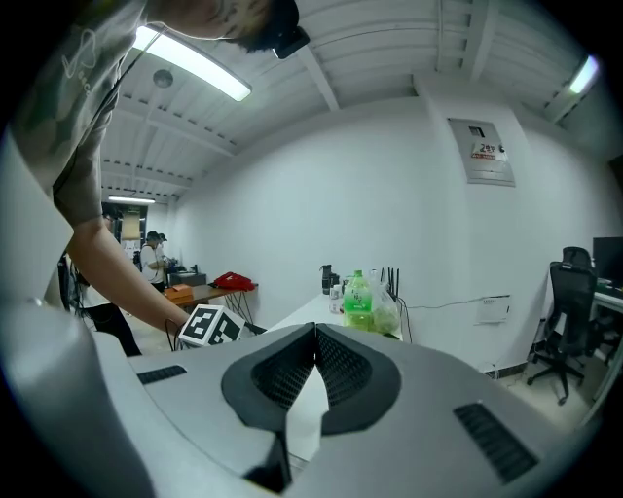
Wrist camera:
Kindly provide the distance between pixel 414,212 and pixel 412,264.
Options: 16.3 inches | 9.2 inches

16.3 inches

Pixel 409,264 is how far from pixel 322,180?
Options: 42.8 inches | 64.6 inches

42.8 inches

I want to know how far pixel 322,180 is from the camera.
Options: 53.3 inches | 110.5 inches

53.3 inches

